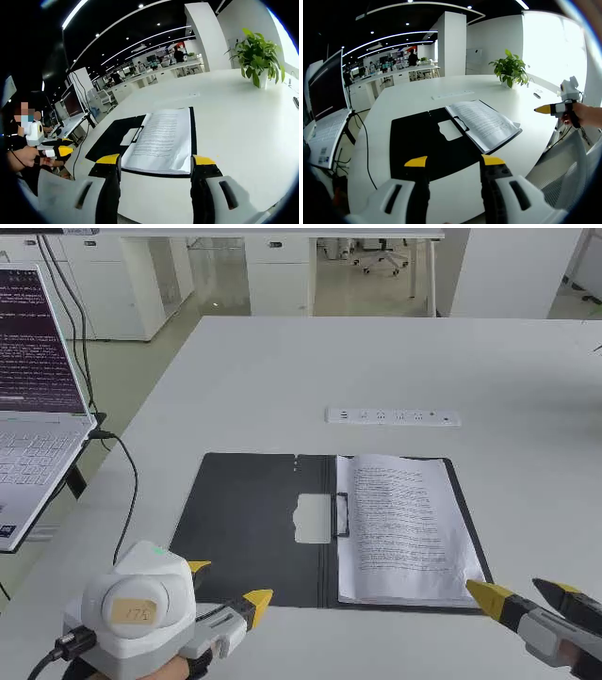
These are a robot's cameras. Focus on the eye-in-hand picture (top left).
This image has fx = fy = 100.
Looking through the camera, the folder near (110, 135) is about 19 inches away.
The range from the camera to the spot at pixel (190, 41) is 187 inches.
Between the spot at pixel (121, 65) and the spot at pixel (143, 100), the one that comes first in depth is the spot at pixel (143, 100).
Comparing how far the spot at pixel (143, 183) and the spot at pixel (143, 139) are from the camera, the nearer is the spot at pixel (143, 183).
